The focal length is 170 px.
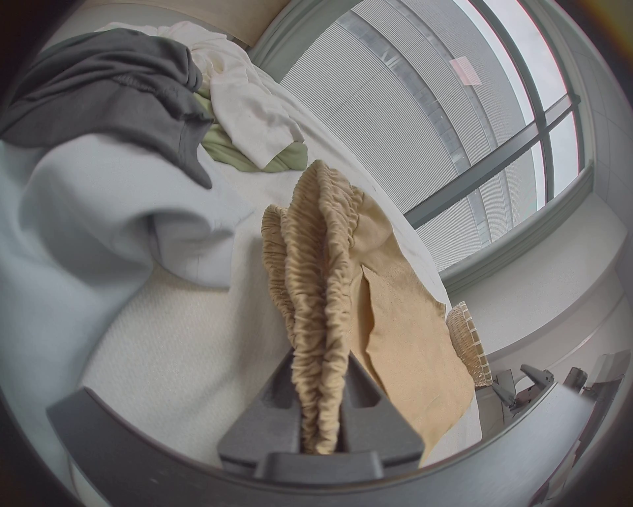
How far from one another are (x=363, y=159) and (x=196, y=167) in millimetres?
1194

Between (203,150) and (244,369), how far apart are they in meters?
0.136

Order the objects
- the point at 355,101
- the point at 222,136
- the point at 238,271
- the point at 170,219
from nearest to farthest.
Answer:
1. the point at 170,219
2. the point at 238,271
3. the point at 222,136
4. the point at 355,101

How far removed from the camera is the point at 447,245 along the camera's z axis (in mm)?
1319

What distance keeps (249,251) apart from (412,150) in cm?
132.3

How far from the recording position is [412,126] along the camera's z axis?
0.860m

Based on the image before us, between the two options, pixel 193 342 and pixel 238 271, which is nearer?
pixel 193 342

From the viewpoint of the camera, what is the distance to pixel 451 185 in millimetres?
1064

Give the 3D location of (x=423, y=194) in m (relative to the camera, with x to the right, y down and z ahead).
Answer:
(0.847, -0.469, 1.182)

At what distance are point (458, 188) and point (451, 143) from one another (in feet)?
1.107

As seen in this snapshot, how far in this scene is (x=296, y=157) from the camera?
0.192 m

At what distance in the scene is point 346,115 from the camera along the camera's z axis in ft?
2.829

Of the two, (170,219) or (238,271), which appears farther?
(238,271)

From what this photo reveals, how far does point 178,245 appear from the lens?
0.052 meters

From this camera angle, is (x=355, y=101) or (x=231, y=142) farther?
(x=355, y=101)

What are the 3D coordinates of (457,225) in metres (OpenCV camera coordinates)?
(1.196, -0.237, 1.183)

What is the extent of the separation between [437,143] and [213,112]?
1380 millimetres

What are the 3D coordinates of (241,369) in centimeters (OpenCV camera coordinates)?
(-3.2, 5.0, 6.1)

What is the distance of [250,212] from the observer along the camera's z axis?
10.6 cm

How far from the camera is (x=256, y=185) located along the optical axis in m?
0.130

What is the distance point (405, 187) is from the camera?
3.804 ft

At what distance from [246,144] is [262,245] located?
96 mm

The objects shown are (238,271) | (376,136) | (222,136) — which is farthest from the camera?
(376,136)
